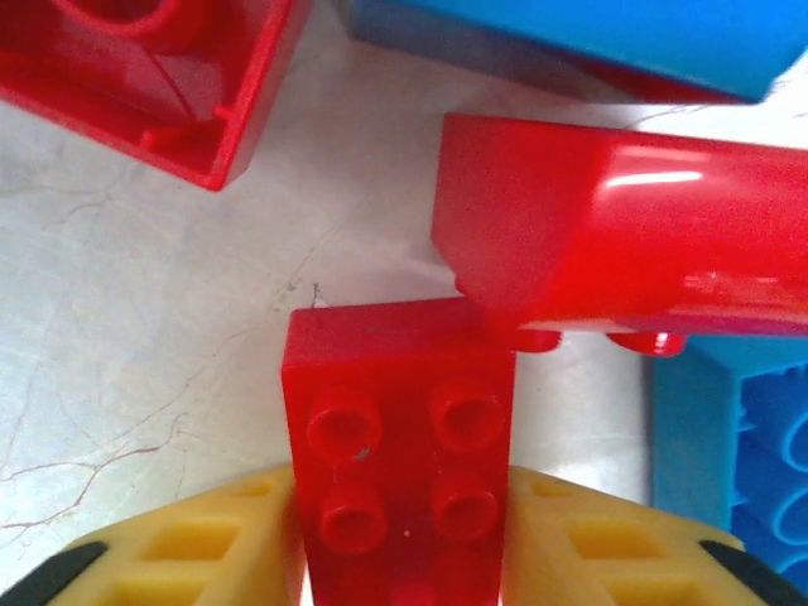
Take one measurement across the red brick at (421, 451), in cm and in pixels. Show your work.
True size ≈ 3.1 cm
Opposite edges: (292, 451), (509, 451)
Apparent size = 509 - 292 = 217 px
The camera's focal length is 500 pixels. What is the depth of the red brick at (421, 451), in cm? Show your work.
Depth = focal length · true size / apparent size = 500 · 3.1 / 217 = 7.1 cm
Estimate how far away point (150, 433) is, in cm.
8.6
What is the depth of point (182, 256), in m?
0.075
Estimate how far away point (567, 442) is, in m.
0.098
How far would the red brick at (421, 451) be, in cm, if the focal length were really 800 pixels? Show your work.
Depth = focal length · true size / apparent size = 800 · 3.1 / 217 = 11.4 cm
